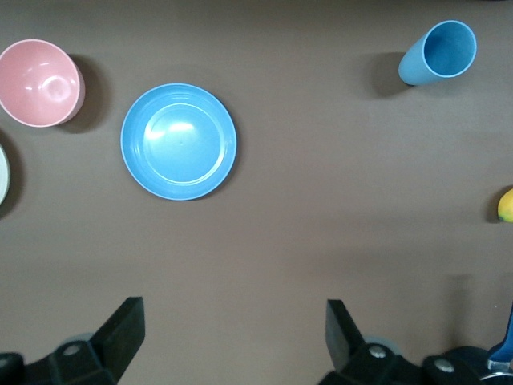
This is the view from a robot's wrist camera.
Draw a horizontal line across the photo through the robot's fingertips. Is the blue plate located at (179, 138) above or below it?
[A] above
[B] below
[A] above

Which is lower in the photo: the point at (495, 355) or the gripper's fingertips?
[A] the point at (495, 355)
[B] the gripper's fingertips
[A] the point at (495, 355)

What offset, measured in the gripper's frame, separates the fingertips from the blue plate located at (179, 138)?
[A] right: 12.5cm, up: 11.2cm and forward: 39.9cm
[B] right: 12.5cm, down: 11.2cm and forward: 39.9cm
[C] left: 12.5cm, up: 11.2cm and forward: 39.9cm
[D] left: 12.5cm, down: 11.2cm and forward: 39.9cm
[C] left: 12.5cm, up: 11.2cm and forward: 39.9cm

